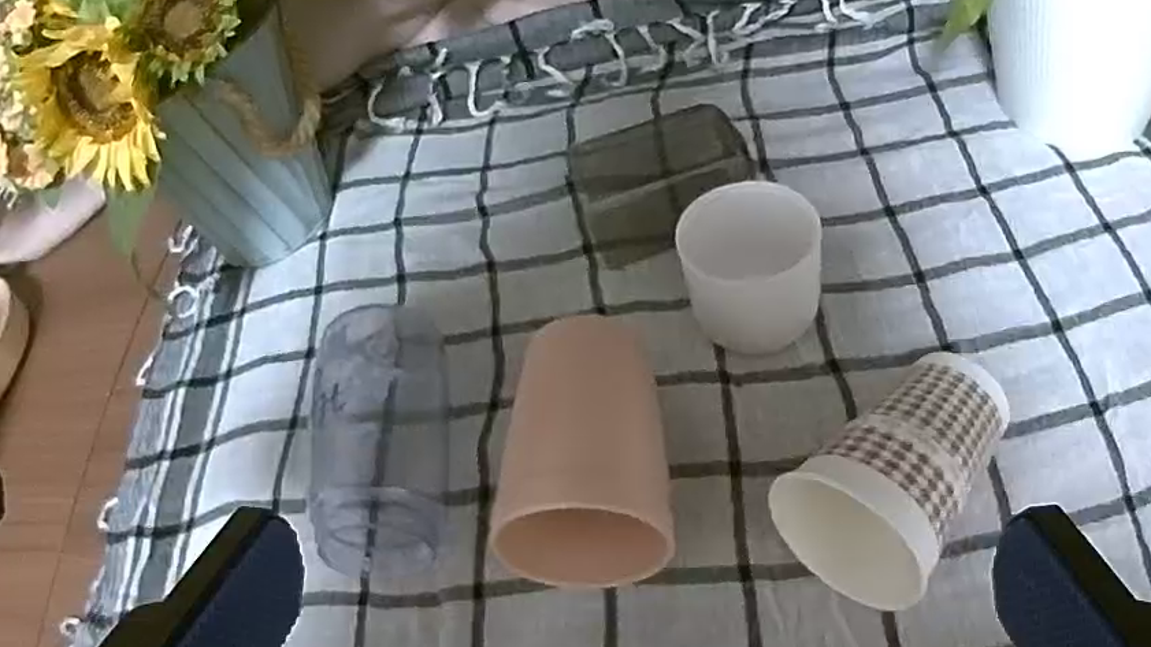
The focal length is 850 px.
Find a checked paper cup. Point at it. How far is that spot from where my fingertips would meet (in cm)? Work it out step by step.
Where the fingertips would meet: pixel (652, 503), depth ≈ 12.9 cm
Checked paper cup: pixel (872, 513), depth ≈ 27.7 cm
Forward = object depth − fingertip depth = 27.7 − 12.9 = 14.8 cm
Right of the fingertips ≈ 7.8 cm
Down from the fingertips ≈ 4.8 cm
Distance = √(forward² + right² + down²) = √(14.8² + 7.8² + 4.8²) = 17.4 cm
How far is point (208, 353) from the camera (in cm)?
49.4
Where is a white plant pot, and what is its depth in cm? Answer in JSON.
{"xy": [1092, 12], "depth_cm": 39.3}
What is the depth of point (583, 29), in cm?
59.3
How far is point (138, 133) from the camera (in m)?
0.37
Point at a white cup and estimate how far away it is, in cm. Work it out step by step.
Location: (750, 241)
Opposite edges: (747, 182), (747, 353)
Apparent size = 353 − 182 = 171 px
True size ≈ 8.3 cm
Depth = focal length × true size / apparent size = 850 × 8.3 / 171 = 41.3 cm
